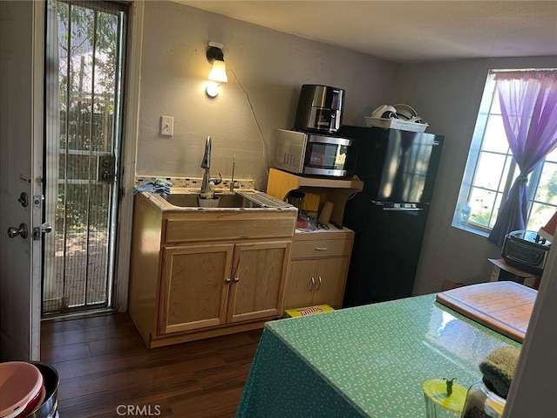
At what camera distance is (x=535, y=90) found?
272 cm

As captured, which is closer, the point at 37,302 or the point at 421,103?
the point at 37,302

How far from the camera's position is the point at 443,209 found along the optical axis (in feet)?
10.8

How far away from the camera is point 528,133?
8.94 feet

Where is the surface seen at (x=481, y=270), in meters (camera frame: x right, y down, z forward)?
(1.51, 0.46, 3.00)

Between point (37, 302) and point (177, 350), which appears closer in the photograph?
point (37, 302)

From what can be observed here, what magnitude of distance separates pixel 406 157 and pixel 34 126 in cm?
239

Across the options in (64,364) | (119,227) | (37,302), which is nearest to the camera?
(37,302)

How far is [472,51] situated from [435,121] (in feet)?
2.15

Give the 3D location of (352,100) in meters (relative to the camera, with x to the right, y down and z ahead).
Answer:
(0.62, -0.91, 3.40)

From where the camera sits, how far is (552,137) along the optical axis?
2.62 metres

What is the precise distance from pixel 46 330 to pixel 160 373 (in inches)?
32.3

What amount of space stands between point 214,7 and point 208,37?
0.21 metres

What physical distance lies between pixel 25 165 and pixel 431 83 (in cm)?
298

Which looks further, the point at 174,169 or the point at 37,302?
the point at 174,169

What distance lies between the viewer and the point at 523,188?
9.09 ft

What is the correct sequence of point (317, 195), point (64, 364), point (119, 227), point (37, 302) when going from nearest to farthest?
point (37, 302)
point (64, 364)
point (119, 227)
point (317, 195)

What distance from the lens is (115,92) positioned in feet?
8.33

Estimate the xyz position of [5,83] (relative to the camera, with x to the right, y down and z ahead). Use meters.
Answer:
(-1.09, -0.50, 1.62)

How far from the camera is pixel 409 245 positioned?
327 centimetres

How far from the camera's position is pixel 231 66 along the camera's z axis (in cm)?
281

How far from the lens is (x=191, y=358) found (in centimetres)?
238

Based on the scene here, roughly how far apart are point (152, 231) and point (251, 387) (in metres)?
1.40
